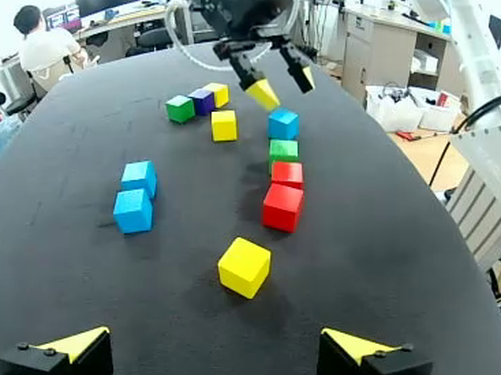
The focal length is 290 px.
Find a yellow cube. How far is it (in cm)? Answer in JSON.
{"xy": [245, 266], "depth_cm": 21.2}
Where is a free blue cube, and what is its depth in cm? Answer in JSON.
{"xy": [280, 120], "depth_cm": 33.6}
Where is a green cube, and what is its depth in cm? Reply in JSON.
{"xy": [180, 107], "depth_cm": 39.4}
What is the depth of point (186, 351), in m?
0.203
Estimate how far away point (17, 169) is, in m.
0.403
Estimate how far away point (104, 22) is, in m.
1.898
